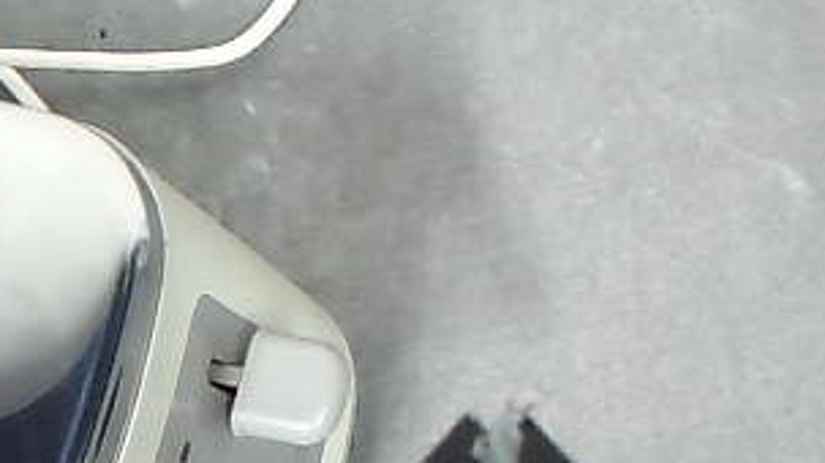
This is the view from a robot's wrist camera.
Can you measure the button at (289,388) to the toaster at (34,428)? About 6.3 cm.
